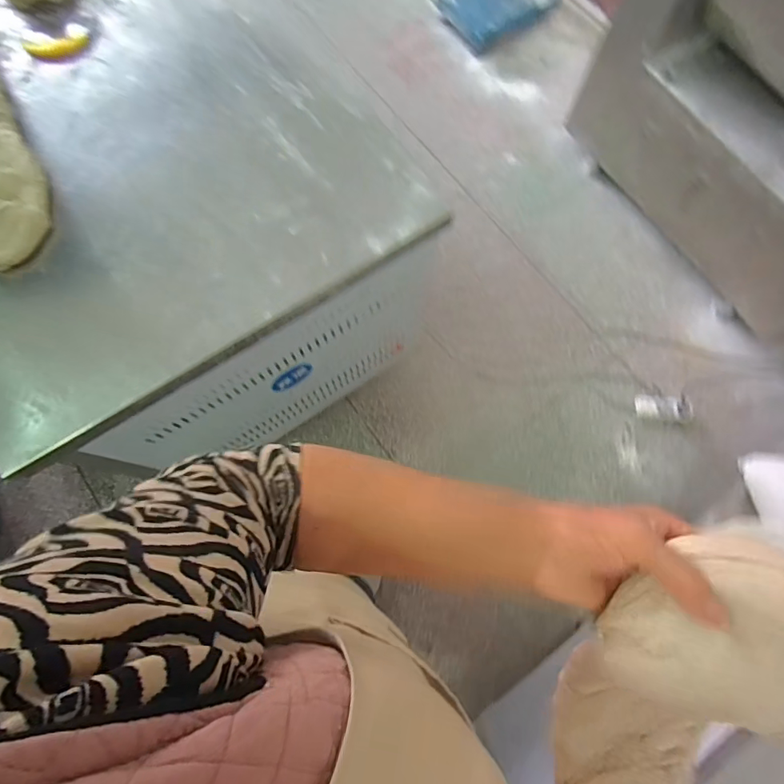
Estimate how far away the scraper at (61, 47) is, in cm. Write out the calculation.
Opposite edges: (25, 51), (90, 42)
Real size: about 12.6 cm
Apparent size = sqrt((90 - 25)^2 + (51 - 42)^2) = 66 px
Focal length: about 470 px
Distance = focal length * real size / apparent size = 470 * 12.6 / 66 = 89.7 cm
